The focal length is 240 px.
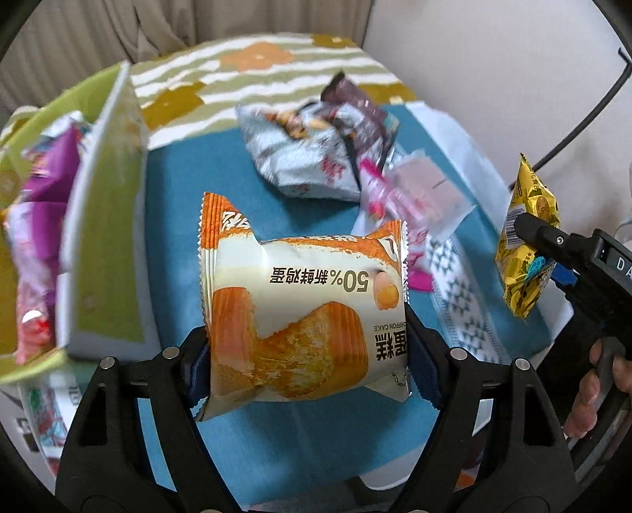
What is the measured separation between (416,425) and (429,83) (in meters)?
1.05

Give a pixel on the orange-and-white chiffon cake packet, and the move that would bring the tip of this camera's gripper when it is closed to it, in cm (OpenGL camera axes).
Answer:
(304, 316), offset (-0.3, 0.9, 4.9)

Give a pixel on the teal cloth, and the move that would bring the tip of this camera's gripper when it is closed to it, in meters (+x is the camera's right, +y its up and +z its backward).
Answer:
(277,434), offset (-0.030, -0.118, -0.016)

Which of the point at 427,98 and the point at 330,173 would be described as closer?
the point at 330,173

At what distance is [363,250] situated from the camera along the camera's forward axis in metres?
0.10

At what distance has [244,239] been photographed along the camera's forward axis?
89 millimetres

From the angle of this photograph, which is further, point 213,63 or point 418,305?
point 213,63

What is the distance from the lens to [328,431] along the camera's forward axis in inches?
5.96

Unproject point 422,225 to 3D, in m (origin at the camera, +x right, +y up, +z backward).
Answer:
(0.091, 0.014, -0.194)

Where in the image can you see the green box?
(103,237)

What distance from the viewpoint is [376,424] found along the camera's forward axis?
0.513 ft

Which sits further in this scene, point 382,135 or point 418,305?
point 382,135

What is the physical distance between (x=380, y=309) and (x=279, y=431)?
0.483 ft

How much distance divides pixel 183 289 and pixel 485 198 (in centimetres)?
35.9

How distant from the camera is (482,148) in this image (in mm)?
643

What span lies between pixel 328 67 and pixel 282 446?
95.8 cm

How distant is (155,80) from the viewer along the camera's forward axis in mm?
611

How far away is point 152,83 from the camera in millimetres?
603

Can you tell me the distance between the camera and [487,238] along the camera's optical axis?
253 millimetres

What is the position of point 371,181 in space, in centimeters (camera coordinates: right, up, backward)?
(4.9, 5.3, -20.5)
